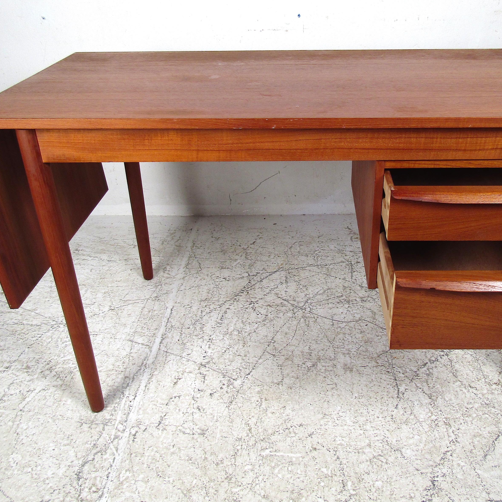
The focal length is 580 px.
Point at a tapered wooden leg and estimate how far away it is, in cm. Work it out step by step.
Pixel: (61, 262)
Endpoints: (26, 130), (98, 410)
Size in pixels = √((98 − 26)² + (410 − 130)²) = 289 px
True size ≈ 56.9 cm
Depth = focal length × true size / size in pixels = 580 × 56.9 / 289 = 114.2 cm
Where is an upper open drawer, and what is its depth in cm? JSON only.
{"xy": [480, 203], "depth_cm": 101.6}
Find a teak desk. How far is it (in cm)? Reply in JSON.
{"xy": [365, 110], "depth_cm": 105.5}
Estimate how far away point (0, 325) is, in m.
1.54
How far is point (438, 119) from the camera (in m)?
1.01
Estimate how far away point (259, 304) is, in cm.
160.1
